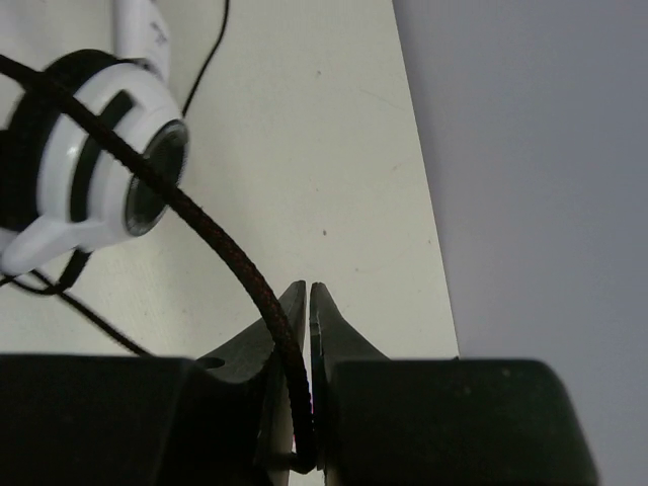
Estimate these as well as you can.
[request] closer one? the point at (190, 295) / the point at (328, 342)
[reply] the point at (328, 342)
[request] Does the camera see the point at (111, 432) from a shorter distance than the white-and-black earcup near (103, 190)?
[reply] yes
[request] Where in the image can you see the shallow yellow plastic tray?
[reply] not in frame
